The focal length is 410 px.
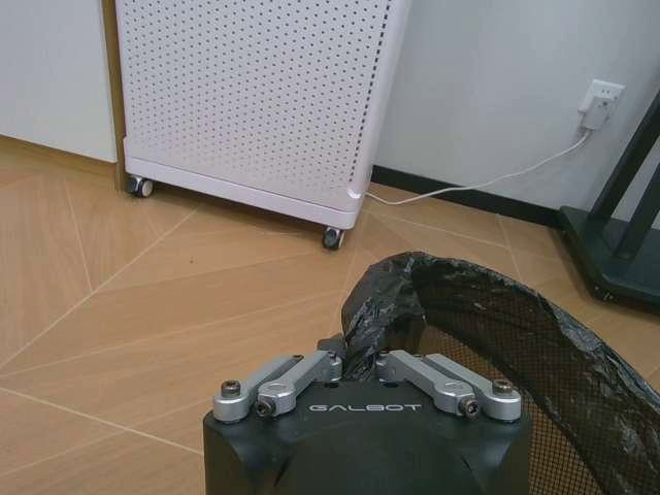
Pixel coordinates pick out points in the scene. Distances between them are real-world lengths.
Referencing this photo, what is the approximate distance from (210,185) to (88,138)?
0.307 metres

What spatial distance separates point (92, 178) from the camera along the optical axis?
1010 millimetres

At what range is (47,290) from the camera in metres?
0.666

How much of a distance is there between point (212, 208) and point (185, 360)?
0.496 meters

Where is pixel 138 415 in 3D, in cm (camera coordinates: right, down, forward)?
(-24.4, 20.5, 51.1)

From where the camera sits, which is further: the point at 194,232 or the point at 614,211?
the point at 614,211

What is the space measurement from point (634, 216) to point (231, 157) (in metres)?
0.940

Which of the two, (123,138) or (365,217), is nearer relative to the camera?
(123,138)

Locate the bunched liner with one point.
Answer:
[372,320]

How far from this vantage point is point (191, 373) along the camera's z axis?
1.901ft

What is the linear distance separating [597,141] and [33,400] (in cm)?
140.9

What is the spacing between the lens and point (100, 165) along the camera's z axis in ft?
3.247

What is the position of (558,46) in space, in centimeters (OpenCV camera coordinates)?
(60.5, -55.1, 107.3)

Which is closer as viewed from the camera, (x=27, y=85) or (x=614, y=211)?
(x=27, y=85)

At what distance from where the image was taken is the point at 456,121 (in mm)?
1218

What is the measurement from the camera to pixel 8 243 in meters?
0.748

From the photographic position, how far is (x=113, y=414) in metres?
0.506

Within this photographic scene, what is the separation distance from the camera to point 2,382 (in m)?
0.514
